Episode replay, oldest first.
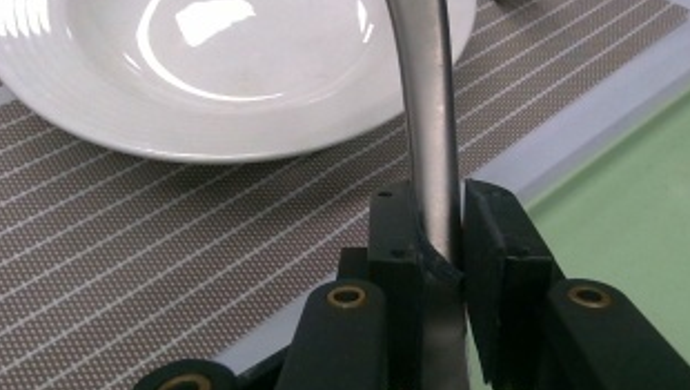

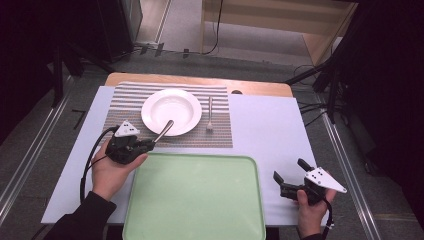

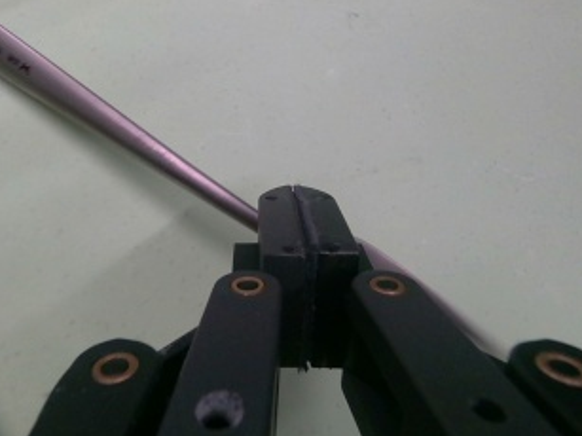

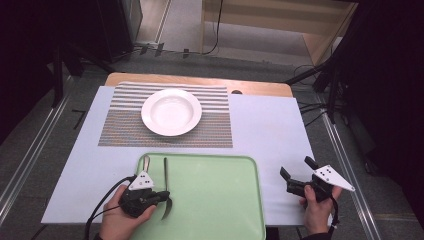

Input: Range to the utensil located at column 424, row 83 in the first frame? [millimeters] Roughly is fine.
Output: 98
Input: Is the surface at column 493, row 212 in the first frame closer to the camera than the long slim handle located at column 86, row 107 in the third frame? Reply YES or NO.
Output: YES.
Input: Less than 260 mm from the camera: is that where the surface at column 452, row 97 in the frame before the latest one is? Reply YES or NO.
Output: YES.
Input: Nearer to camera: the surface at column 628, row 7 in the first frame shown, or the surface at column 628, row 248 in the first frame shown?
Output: surface at column 628, row 248 in the first frame shown
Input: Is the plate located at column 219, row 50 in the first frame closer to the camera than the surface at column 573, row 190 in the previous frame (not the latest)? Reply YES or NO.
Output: NO.
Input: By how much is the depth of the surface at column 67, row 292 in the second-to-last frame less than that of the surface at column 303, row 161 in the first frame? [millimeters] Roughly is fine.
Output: 113
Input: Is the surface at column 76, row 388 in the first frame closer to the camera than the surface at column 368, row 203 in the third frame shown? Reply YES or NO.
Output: NO.
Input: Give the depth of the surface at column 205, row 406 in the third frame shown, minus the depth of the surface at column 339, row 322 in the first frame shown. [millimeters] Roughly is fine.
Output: -20
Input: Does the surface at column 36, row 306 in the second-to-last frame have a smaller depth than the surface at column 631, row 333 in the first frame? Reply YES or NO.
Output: NO.
